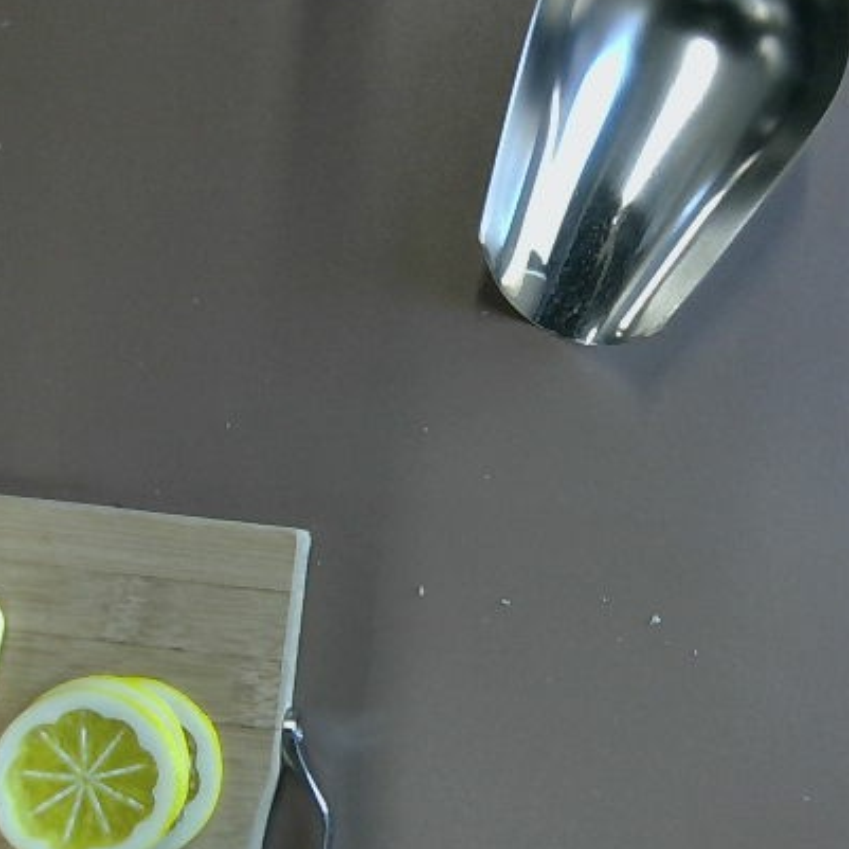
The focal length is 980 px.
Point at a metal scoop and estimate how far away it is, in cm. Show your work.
Location: (663, 104)
Edges: (506, 113), (773, 180)
Size in the image = sqrt((773 - 506)^2 + (180 - 113)^2) = 275 px
Real size: about 8.8 cm
Distance = focal length * real size / size in the image = 980 * 8.8 / 275 = 31.4 cm
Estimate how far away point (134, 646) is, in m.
0.32
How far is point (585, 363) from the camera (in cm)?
34.0
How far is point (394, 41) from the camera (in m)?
0.34
